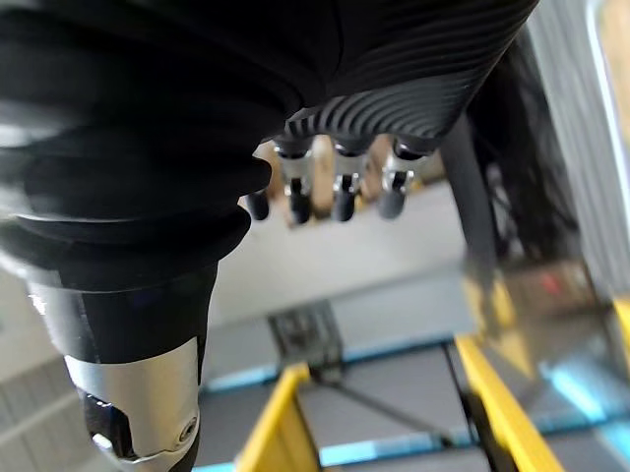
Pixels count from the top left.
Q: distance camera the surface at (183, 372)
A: Roughly 7.5 cm from the viewpoint.
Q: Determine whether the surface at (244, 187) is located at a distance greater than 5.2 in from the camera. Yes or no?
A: no
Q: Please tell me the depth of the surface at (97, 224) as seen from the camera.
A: It's about 5.2 cm away.
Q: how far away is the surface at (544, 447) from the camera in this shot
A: Around 71.7 cm.
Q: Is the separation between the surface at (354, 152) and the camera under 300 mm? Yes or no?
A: yes
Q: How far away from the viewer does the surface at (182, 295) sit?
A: 6.3 cm.
